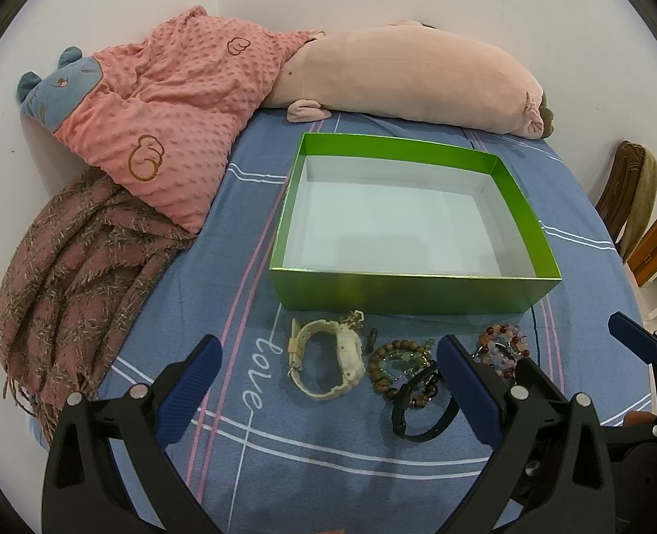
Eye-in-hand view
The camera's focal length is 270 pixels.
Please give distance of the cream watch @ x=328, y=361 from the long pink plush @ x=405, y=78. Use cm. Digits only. 48.6
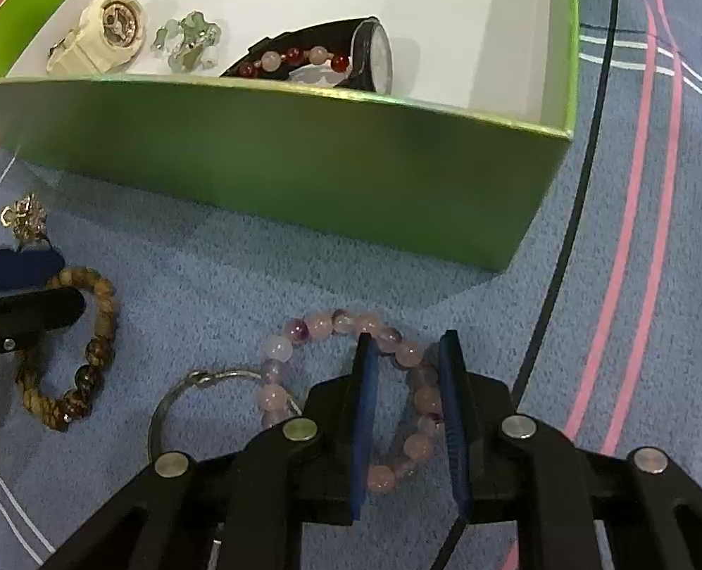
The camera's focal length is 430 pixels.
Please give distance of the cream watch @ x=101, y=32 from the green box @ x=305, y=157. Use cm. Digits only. 16.3
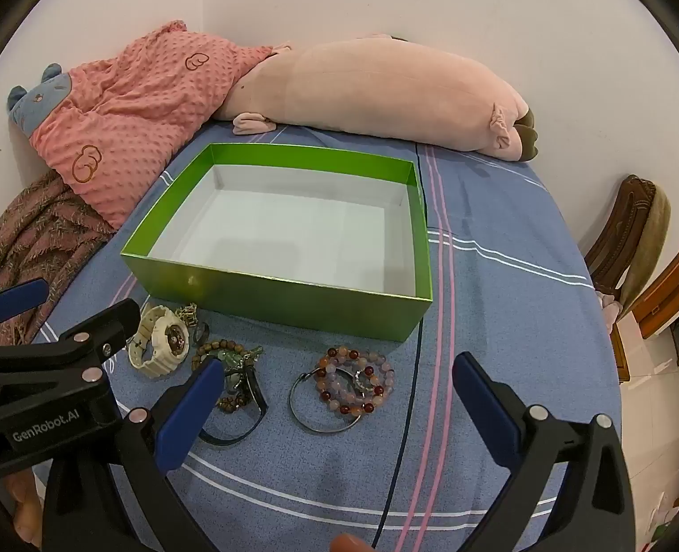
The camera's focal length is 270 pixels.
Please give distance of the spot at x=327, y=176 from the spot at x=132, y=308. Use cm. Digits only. 31.2
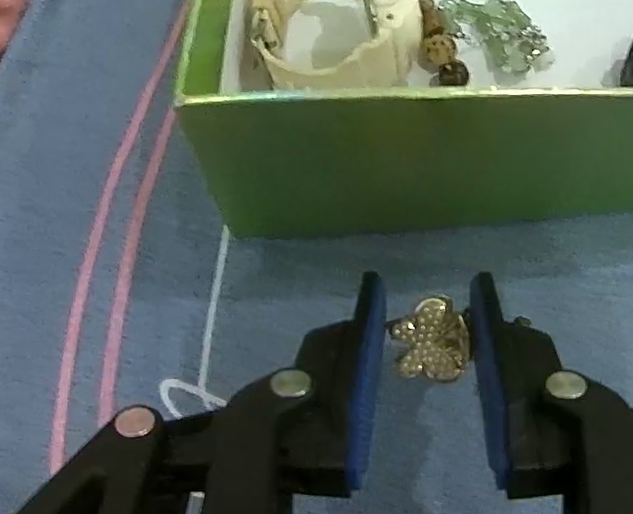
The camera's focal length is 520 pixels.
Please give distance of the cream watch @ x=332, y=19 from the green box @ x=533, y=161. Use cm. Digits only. 11.6
